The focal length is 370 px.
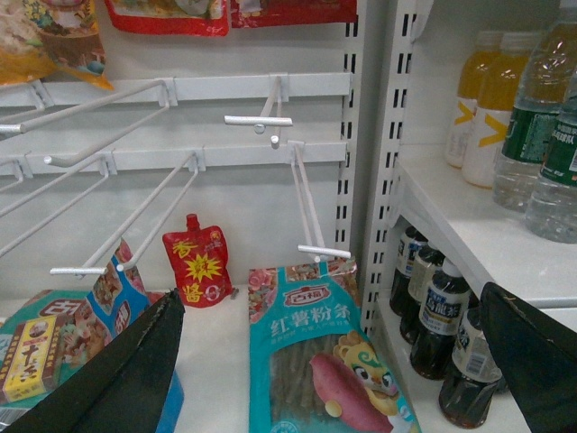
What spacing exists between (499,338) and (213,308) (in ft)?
1.94

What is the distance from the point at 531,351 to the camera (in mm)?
81

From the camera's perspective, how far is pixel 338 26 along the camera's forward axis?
1.614 ft

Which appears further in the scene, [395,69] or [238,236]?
[238,236]

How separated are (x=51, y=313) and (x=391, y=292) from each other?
57.2 centimetres

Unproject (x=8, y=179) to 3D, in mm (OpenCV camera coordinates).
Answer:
(-440, -72, 550)

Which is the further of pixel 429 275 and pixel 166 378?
pixel 429 275

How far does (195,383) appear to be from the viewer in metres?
0.50

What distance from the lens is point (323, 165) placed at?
59.1cm

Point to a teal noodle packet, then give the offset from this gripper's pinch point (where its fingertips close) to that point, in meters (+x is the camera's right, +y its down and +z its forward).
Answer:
(315,362), offset (0.018, 0.157, 0.373)

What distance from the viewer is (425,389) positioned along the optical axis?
54.8 cm

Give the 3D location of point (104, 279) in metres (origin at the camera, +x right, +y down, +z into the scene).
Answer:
(-0.192, 0.054, 0.361)

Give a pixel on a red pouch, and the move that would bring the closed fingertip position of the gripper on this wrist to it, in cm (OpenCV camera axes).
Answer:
(196, 262), offset (-17.3, 3.8, 50.3)

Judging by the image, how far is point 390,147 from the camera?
586 mm

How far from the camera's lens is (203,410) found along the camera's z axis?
467 millimetres

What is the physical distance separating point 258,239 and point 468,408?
40.8cm

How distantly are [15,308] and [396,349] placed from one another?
68.7cm

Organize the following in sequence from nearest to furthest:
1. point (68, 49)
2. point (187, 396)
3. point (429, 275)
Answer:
point (68, 49) → point (187, 396) → point (429, 275)

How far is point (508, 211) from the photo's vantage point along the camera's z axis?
42.2 centimetres
